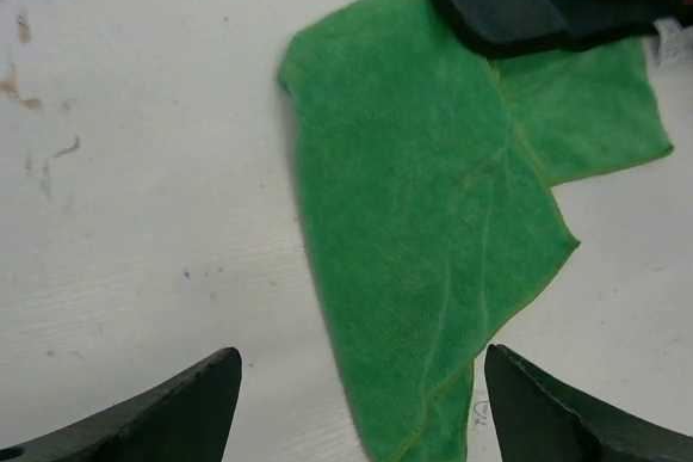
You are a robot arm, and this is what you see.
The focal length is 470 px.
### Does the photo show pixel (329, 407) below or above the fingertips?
Below

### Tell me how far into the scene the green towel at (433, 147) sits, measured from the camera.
Around 29.9 cm

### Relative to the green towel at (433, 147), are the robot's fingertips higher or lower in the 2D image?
Lower

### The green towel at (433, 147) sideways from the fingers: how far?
3.8 cm to the right

